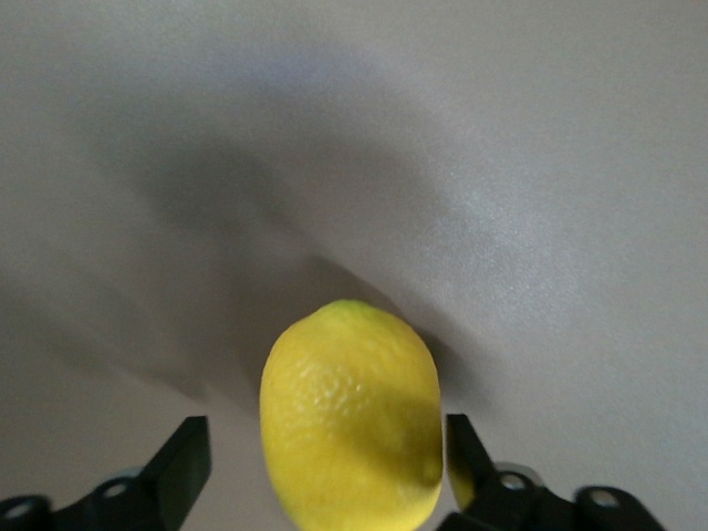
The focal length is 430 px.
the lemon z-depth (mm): 120
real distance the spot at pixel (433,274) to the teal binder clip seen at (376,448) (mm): Teal binder clip not visible.
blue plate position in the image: Can't see any blue plate.
